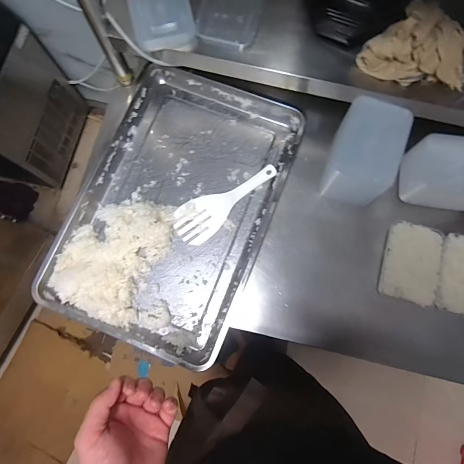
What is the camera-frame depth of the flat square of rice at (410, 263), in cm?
65.4
